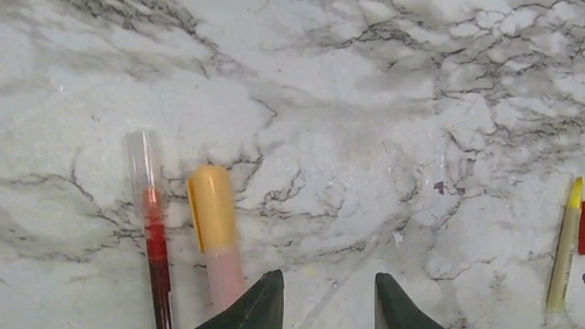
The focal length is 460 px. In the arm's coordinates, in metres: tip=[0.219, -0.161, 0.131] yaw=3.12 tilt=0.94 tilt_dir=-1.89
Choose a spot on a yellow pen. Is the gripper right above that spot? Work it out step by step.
Yellow pen: pixel (568, 240)
Where the gripper would land: (257, 260)
Offset right in the picture ≈ 0.232 m
Offset up in the picture ≈ 0.011 m
Picture right, in the arm's axes = (cos(yaw), sin(yaw)) = (cos(3.12), sin(3.12)) = (-1.000, 0.022)
Picture up, in the arm's axes = (-sin(yaw), cos(yaw)) = (-0.022, -1.000)
Move = offset right × picture right + offset up × picture up = 0.232 × (-1.000, 0.022) + 0.011 × (-0.022, -1.000) = (-0.232, -0.006) m
Goal = tip + move = (0.219, -0.161) + (-0.232, -0.006) = (-0.013, -0.167) m
Length of the move = √((-0.232)² + (-0.006)²) = 0.232 m
Lined up (within 0.02 m)? 0.232 ≥ 0.02, so no
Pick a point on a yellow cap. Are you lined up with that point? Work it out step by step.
Yellow cap: pixel (211, 191)
Where the gripper would land: (257, 260)
Offset right in the picture ≈ -0.028 m
Offset up in the picture ≈ 0.037 m
Picture right, in the arm's axes = (cos(yaw), sin(yaw)) = (cos(3.12), sin(3.12)) = (-1.000, 0.022)
Picture up, in the arm's axes = (-sin(yaw), cos(yaw)) = (-0.022, -1.000)
Move = offset right × picture right + offset up × picture up = -0.028 × (-1.000, 0.022) + 0.037 × (-0.022, -1.000) = (0.027, -0.038) m
Goal = tip + move = (0.219, -0.161) + (0.027, -0.038) = (0.246, -0.199) m
Length of the move = √(0.027² + (-0.038)²) = 0.047 m
Lined up (within 0.02 m)? 0.047 ≥ 0.02, so no
